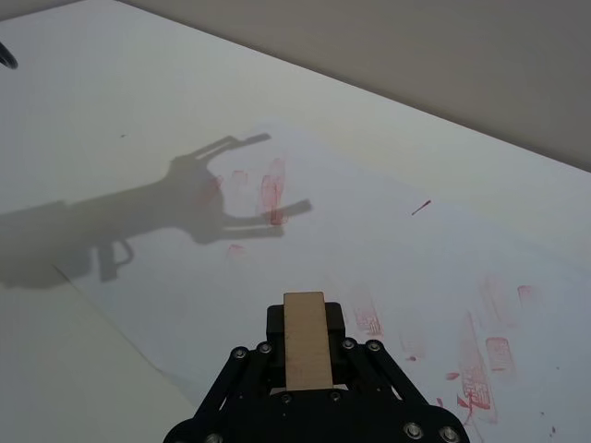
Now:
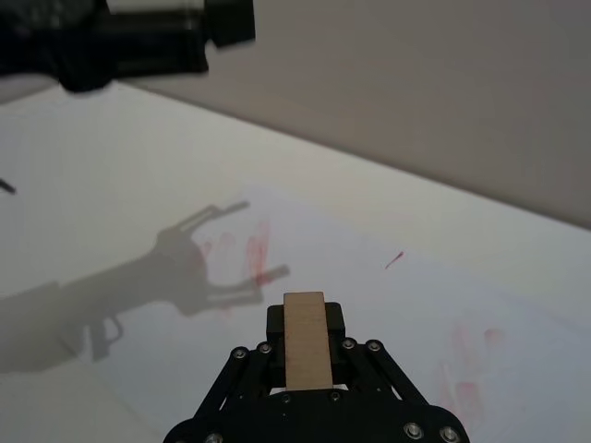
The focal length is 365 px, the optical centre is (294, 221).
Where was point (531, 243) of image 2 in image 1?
[573, 201]
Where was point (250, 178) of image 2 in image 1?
[272, 111]
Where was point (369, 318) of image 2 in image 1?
[394, 263]
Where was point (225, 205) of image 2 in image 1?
[245, 136]
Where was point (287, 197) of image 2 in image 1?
[311, 134]
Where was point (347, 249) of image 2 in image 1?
[374, 191]
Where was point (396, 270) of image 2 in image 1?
[425, 217]
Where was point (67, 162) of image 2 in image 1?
[76, 81]
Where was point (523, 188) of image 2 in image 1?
[570, 143]
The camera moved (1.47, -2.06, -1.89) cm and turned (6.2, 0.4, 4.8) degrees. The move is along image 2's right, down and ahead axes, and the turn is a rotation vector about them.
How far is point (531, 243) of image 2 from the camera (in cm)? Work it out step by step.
Same point in image 1: (573, 201)
Lens distortion: small
Corrected for the turn = (573, 201) rotated by (-6.2, -0.4, -4.8) degrees = (567, 218)
Disparity in x = 567 - 531 = 36 px
Pixels from centre = 567 - 294 = 273 px
Depth = (focal length * move right - pixels from centre * move ahead) / disparity = (365 * 1.47 - 273 * (-1.89)) / 36 = (536.55 - (-515.97)) / 36 = 1052.52 / 36 = 29.2 cm
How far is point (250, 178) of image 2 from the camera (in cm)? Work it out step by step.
Same point in image 1: (272, 111)
Lens distortion: small
Corrected for the turn = (272, 111) rotated by (-6.2, -0.4, -4.8) degrees = (263, 155)
Disparity in y = 155 - 178 = -23 px
Pixels from centre = 155 - 221 = -66 px
Depth = (focal length * move down - pixels from centre * move ahead) / disparity = (365 * (-2.06) - (-66) * (-1.89)) / (-23) = (-751.9 - 124.74) / (-23) = -876.64 / (-23) = 38.1 cm
